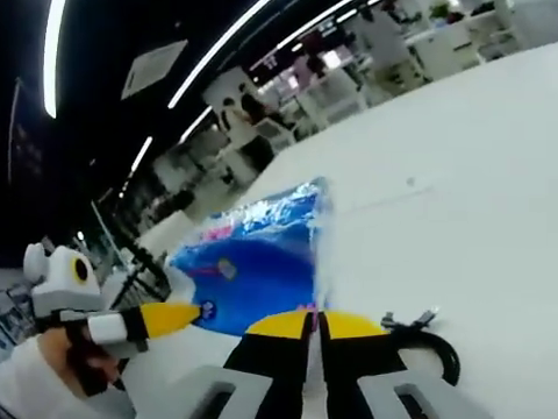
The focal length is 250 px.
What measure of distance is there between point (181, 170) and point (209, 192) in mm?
828

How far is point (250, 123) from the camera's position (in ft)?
10.749

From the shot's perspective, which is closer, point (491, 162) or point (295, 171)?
point (491, 162)

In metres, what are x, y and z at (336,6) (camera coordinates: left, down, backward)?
(-1.063, -4.268, -3.772)

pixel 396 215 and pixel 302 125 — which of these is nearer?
pixel 396 215

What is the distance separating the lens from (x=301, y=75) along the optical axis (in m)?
3.344

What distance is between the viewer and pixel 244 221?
176mm

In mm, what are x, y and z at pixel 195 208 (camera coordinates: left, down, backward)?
(1718, 6, -4880)

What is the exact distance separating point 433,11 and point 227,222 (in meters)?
3.758

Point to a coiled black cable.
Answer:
[428, 345]

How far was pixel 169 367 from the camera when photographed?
41.6cm

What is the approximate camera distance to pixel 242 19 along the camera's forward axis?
9.984ft

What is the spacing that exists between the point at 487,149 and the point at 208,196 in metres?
4.972

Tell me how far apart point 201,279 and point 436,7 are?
3793mm

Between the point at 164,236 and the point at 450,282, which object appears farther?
the point at 164,236

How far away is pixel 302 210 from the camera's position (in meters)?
0.150

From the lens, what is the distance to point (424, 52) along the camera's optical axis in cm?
203.0

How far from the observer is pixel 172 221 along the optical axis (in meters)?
2.060
